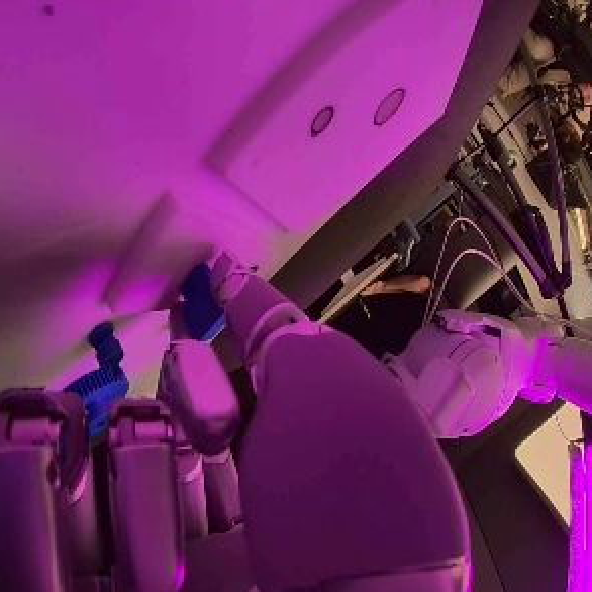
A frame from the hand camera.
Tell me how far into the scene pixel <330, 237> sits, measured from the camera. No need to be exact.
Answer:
30cm
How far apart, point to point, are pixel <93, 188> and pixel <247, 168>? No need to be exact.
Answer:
5cm
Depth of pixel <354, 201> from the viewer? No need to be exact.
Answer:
26cm
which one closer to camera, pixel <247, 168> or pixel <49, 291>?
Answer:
Pixel <49, 291>
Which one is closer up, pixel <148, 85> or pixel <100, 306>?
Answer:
Pixel <148, 85>
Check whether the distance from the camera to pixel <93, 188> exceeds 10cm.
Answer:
No
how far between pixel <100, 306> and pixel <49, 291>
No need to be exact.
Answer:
3cm
